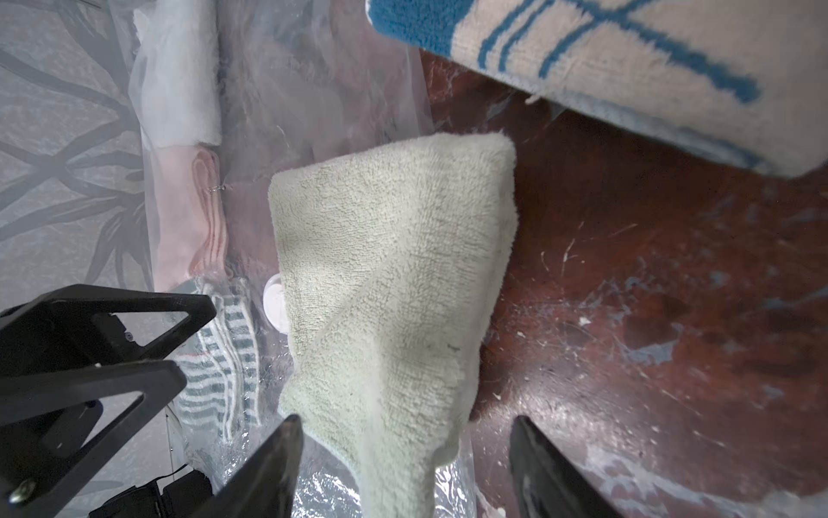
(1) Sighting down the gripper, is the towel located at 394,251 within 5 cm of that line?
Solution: yes
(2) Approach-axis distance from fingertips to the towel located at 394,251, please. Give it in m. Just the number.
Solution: 0.071
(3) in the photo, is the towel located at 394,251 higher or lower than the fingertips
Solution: higher
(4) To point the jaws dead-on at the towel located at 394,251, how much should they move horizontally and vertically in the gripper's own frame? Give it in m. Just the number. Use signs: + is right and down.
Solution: -0.007, -0.026
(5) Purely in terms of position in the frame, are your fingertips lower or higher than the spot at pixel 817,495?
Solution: higher
